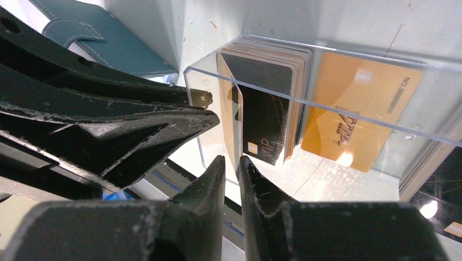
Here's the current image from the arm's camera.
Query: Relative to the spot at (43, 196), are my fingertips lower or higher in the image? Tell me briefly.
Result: The fingertips are higher in the image.
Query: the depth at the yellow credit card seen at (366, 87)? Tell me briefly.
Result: Somewhere near 145 mm.
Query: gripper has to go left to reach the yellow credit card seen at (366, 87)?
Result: Nope.
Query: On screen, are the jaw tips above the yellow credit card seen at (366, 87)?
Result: Nope.
